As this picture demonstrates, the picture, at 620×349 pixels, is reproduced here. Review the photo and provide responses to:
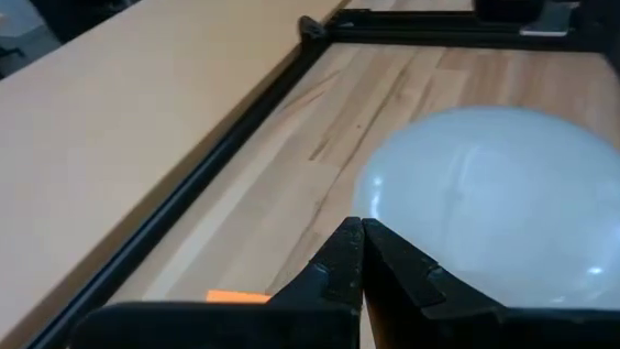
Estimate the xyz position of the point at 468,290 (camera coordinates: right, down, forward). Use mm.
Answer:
(28, 20, 61)

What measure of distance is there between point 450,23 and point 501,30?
0.240 ft

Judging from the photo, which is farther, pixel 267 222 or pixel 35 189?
pixel 35 189

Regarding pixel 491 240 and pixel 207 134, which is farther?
pixel 207 134

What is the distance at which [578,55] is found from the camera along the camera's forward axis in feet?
1.344

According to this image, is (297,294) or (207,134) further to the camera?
(207,134)

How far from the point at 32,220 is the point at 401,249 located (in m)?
0.505

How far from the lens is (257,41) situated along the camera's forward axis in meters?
0.651

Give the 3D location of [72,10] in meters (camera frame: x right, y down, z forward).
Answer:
(-0.882, -0.607, 1.325)

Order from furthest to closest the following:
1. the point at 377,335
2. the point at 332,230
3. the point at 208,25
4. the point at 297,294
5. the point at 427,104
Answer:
the point at 208,25
the point at 427,104
the point at 332,230
the point at 377,335
the point at 297,294

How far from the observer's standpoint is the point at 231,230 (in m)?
0.349

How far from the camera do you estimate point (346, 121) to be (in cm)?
42.6

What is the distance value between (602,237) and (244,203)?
0.310 m

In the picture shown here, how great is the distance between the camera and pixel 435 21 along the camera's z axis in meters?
0.519

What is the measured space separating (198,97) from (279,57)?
0.146 metres

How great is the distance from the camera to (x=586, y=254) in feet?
0.332

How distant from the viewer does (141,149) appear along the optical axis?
489 millimetres

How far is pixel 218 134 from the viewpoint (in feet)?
1.547

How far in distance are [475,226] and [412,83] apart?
36.8 centimetres

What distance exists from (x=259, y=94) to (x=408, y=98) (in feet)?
0.651

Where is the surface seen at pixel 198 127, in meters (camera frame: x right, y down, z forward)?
(-0.154, -0.065, 0.494)

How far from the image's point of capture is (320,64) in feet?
1.754

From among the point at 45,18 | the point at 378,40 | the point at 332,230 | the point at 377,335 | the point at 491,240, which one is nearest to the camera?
the point at 377,335
